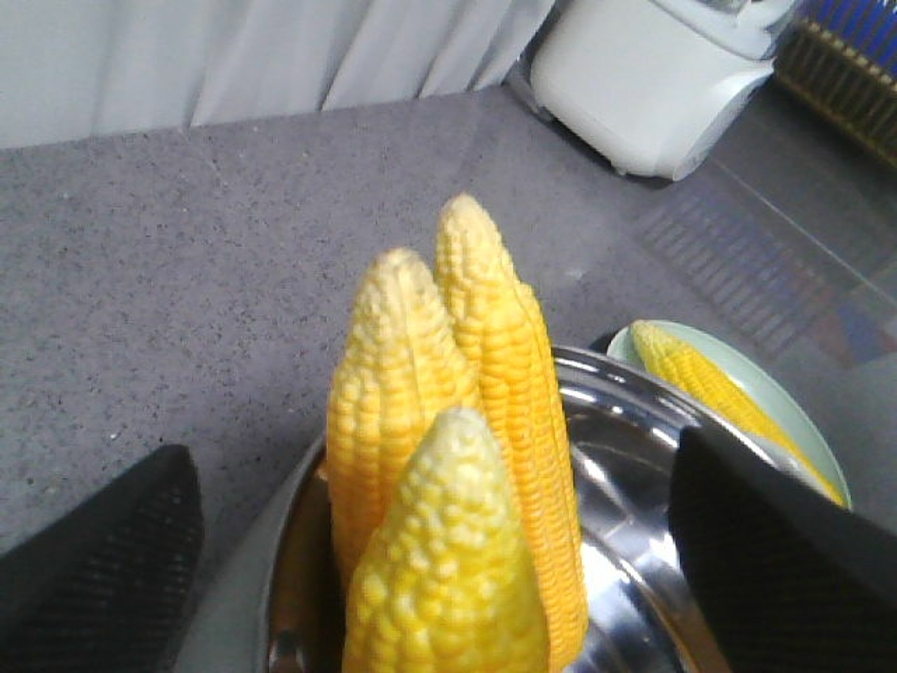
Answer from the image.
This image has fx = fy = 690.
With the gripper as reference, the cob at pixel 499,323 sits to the right.
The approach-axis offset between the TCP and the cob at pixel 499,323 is 85 mm.
